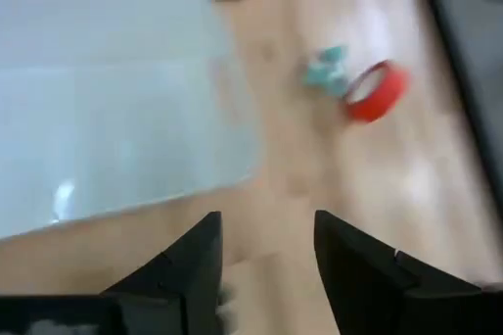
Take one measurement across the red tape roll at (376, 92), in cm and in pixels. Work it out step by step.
Actual size ≈ 6.9 cm
Edges: (350, 117), (400, 67)
Apparent size = √((400 − 350)² + (117 − 67)²) = 71 px
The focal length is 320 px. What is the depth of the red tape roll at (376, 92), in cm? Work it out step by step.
Distance from the camera = focal length × actual size ÷ apparent size = 320 × 6.9 ÷ 71 = 31.1 cm
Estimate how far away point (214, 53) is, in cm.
30.8
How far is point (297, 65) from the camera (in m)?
0.345
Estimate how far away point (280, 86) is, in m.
0.330
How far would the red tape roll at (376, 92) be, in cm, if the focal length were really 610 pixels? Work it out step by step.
Distance from the camera = focal length × actual size ÷ apparent size = 610 × 6.9 ÷ 71 = 59.3 cm
